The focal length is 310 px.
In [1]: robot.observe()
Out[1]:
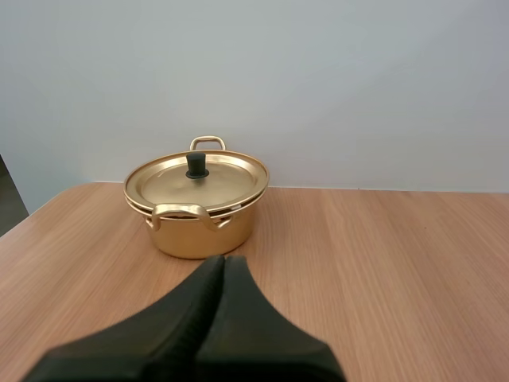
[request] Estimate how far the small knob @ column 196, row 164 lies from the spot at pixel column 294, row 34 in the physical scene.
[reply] 0.211m
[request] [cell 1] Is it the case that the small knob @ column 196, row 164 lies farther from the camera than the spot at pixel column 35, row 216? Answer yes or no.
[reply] No
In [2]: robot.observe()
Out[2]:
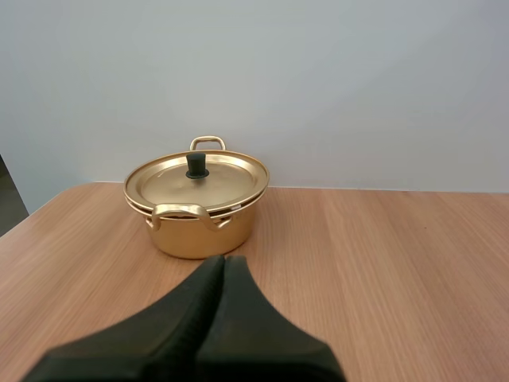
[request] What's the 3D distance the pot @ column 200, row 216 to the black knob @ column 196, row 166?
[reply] 0.085m
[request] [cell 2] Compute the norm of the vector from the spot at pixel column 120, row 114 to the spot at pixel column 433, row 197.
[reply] 0.493m
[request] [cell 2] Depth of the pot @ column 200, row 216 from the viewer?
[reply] 0.293m
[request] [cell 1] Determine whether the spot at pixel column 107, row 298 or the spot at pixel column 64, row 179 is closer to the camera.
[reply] The spot at pixel column 107, row 298
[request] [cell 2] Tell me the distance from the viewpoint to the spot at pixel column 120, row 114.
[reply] 0.466m
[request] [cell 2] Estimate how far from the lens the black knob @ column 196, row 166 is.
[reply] 0.359m
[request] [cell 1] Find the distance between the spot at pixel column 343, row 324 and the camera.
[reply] 0.274m
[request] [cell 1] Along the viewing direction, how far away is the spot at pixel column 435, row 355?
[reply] 0.246m
